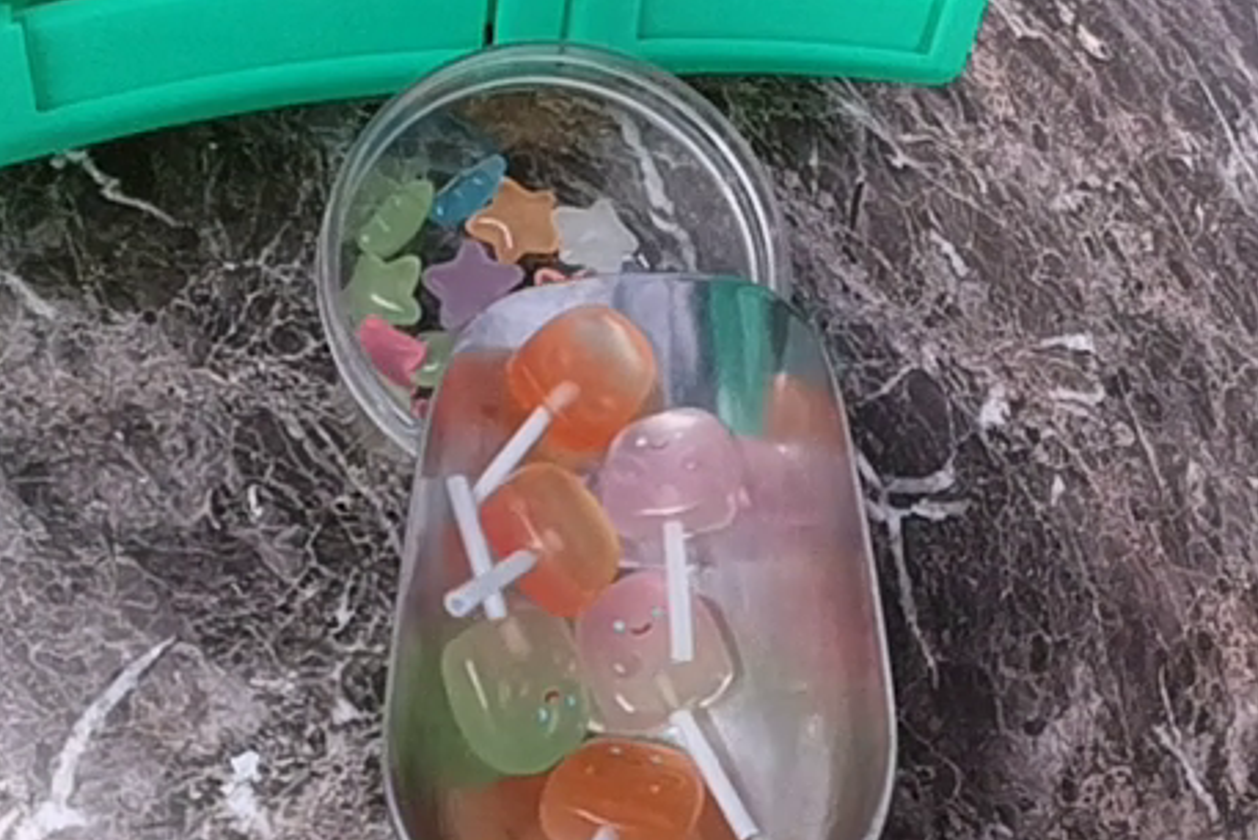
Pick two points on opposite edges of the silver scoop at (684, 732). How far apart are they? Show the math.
Actual span ≈ 6.1 cm
Edge pixels: (386, 732), (893, 732)
Apparent span = 893 − 386 = 507 px
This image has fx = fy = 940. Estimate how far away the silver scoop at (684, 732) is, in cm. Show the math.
Distance = focal length × actual span ÷ apparent span = 940 × 6.1 ÷ 507 = 11.3 cm
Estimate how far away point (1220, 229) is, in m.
0.292
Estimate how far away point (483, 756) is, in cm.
10.7
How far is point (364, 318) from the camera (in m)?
0.159
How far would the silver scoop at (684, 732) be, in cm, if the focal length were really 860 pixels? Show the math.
Distance = focal length × actual span ÷ apparent span = 860 × 6.1 ÷ 507 = 10.3 cm
